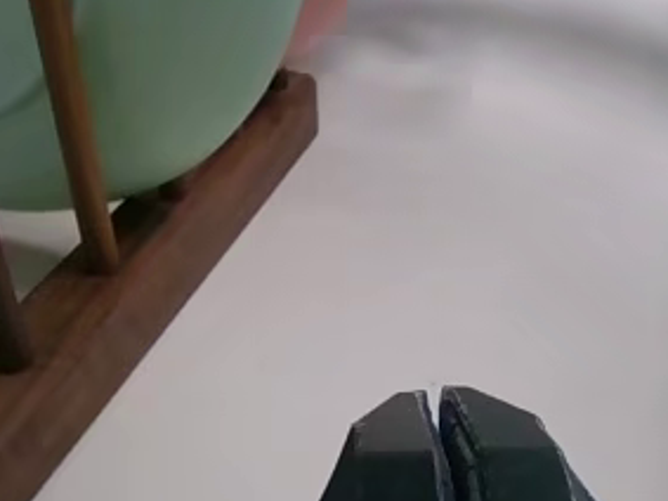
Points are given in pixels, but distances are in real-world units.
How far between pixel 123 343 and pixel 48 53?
0.227 feet

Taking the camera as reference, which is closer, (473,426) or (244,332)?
(473,426)

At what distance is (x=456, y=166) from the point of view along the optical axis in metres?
0.315

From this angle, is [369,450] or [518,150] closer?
[369,450]

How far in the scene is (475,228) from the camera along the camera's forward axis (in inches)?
11.22

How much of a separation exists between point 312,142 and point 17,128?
0.120m

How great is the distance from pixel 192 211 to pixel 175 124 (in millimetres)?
33

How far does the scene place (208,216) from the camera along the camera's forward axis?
26.3 cm

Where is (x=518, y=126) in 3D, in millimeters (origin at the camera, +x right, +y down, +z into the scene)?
(66, -44, 337)

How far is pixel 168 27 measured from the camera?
209 mm

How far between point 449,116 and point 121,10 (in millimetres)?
164

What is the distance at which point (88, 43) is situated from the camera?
0.685 ft

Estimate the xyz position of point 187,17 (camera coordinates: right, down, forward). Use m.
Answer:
(-0.032, -0.051, 0.209)

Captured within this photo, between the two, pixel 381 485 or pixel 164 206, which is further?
pixel 164 206

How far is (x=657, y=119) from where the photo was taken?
34.1cm

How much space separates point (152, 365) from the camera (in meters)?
0.234

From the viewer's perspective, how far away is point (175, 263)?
0.248 meters

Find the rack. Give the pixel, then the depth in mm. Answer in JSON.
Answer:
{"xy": [62, 362], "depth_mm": 206}
